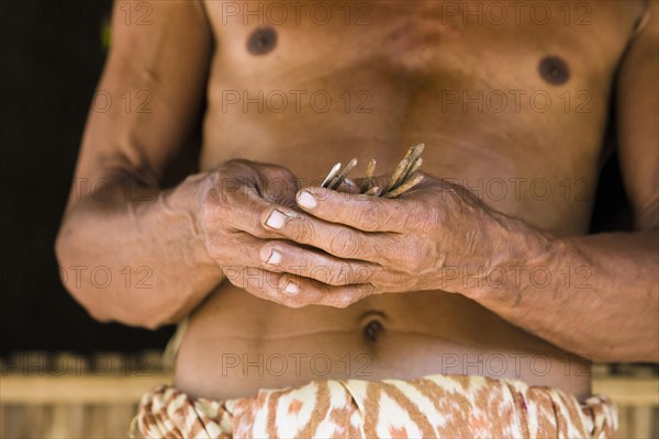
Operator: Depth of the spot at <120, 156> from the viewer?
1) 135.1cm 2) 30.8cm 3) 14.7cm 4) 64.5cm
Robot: 1
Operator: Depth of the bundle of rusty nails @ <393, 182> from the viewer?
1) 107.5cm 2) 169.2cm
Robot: 1
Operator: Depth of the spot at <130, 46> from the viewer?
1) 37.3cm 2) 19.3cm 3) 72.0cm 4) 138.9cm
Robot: 4
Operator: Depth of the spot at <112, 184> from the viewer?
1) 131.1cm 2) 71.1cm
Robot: 1
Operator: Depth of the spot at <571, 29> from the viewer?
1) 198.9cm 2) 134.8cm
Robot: 2
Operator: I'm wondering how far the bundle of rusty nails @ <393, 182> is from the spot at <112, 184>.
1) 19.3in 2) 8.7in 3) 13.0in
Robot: 3
